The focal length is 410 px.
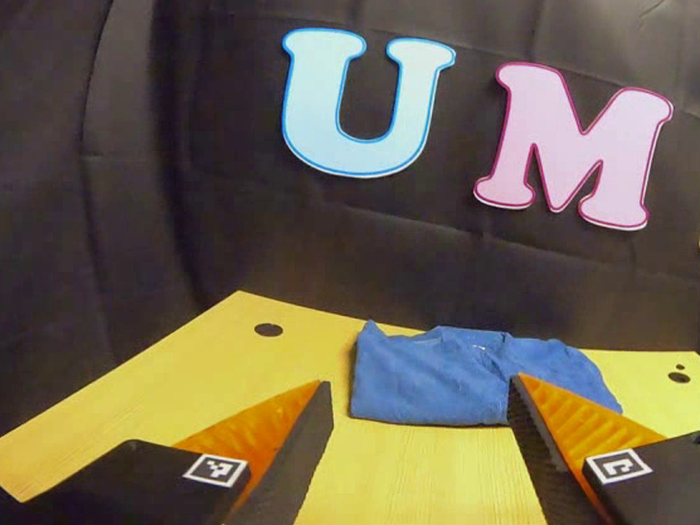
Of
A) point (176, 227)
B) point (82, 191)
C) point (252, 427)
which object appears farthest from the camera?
point (176, 227)

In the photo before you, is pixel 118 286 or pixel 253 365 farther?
pixel 118 286

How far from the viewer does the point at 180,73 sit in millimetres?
739

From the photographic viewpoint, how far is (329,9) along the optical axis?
0.65 m

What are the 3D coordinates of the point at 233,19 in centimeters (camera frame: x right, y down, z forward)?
(-27.7, -57.1, 69.3)

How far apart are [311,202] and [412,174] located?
206 mm

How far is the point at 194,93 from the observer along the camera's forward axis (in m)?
0.76

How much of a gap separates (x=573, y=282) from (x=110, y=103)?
1064 mm

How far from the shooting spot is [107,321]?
84.4 cm

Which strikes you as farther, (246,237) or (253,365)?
(246,237)

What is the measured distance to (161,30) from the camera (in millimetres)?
697

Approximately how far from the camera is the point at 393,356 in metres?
0.68

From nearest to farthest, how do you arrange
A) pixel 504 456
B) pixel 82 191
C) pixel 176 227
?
1. pixel 504 456
2. pixel 82 191
3. pixel 176 227

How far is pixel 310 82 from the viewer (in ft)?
2.28

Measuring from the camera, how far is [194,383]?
556mm

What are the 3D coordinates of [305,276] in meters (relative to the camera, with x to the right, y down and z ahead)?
(-0.096, 0.035, 0.858)

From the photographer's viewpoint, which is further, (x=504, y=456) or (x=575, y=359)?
(x=575, y=359)

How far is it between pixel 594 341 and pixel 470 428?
1.397 ft

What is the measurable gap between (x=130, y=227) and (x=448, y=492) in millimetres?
848

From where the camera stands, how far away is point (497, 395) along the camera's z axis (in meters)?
0.55

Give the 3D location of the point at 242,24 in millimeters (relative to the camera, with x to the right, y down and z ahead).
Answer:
(-253, -552, 693)

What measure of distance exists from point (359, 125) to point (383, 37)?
0.20 metres

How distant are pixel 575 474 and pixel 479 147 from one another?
0.69 meters
